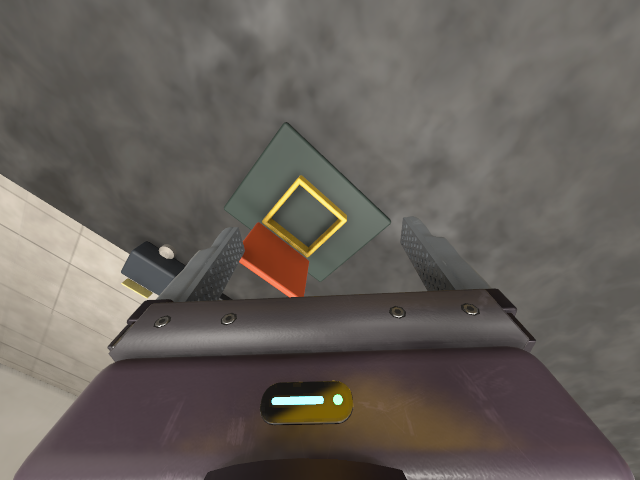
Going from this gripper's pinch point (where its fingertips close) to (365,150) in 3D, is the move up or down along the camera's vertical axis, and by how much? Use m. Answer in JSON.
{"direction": "up", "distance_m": 0.084}

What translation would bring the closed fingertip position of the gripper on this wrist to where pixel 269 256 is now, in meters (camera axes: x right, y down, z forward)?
(-0.047, 0.019, 0.054)

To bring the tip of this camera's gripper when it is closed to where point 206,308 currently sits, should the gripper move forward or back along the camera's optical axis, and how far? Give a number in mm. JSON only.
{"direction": "back", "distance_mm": 88}

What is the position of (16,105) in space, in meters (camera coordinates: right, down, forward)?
(-0.313, -0.139, 0.243)

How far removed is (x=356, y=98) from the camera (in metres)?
0.212

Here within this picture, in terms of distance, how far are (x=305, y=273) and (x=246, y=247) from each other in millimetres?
68

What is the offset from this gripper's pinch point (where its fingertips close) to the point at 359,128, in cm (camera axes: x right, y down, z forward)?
(3.7, -10.2, 5.9)

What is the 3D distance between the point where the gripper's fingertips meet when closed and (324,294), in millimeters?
183

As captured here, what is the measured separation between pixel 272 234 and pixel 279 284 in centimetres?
6.9

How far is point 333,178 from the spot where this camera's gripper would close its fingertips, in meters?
0.096

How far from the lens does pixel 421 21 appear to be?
0.600 ft

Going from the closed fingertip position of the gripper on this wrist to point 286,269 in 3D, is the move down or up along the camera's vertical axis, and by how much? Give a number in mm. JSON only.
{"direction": "down", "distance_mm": 31}

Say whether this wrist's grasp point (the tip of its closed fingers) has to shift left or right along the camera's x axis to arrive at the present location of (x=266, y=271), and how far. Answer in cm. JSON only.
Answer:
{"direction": "left", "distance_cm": 4.5}

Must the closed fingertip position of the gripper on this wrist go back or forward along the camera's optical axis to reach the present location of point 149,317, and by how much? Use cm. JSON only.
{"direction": "back", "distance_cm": 9.0}

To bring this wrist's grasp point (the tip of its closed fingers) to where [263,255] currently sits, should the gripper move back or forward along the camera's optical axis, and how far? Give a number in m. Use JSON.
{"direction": "forward", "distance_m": 0.048}

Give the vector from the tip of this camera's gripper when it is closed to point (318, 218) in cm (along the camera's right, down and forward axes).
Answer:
(-0.2, -2.0, 9.8)

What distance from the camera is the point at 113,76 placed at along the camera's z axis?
221mm

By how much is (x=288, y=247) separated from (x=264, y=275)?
64 mm

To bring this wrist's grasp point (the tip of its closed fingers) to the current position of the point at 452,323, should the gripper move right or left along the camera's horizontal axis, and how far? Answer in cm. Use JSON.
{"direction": "right", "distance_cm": 3.6}

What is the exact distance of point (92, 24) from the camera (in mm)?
203
